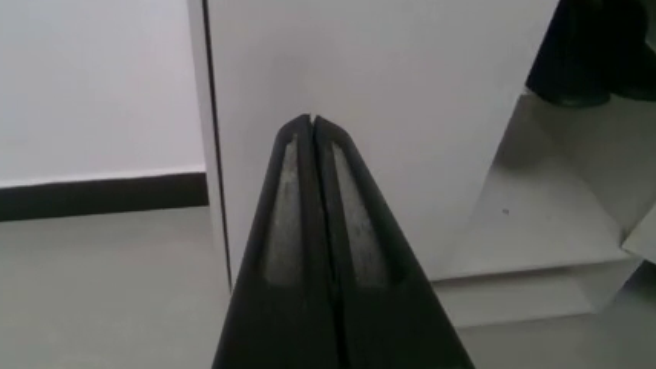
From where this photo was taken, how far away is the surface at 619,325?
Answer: 71.1 cm
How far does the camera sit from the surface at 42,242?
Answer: 68.3 cm
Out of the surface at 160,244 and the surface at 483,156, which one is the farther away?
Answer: the surface at 160,244
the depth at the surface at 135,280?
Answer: 66.4 cm
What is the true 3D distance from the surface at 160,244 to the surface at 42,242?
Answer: 17.0 cm
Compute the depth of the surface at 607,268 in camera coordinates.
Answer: 65.1 cm
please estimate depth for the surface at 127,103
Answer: 61.3 cm
